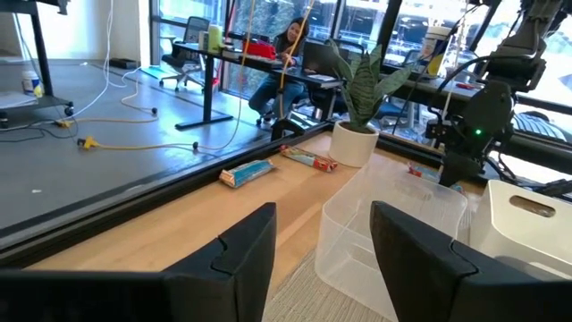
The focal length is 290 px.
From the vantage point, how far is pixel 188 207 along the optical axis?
0.39 meters

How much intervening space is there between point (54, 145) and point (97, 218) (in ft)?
8.30

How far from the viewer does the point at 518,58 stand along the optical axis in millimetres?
469

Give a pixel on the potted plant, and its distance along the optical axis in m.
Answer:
(358,106), 0.590 m

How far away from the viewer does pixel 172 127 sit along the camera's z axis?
9.724 feet

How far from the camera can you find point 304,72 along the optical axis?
2237mm

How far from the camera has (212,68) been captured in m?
2.89

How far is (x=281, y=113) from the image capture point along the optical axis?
7.905 ft

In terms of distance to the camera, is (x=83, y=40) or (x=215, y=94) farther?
(x=83, y=40)

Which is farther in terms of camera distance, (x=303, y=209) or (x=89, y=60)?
(x=89, y=60)

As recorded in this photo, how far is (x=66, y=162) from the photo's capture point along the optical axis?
2.06 metres

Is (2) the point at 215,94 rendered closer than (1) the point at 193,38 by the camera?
No

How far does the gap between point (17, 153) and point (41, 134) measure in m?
0.35

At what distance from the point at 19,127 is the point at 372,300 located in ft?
10.42

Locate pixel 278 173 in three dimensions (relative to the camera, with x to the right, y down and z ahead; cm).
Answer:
(-1.9, 1.8, 53.1)

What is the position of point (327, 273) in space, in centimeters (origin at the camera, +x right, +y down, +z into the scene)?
(4.2, 11.7, 31.0)

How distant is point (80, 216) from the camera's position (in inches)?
12.35

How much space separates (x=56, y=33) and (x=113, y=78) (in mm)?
943
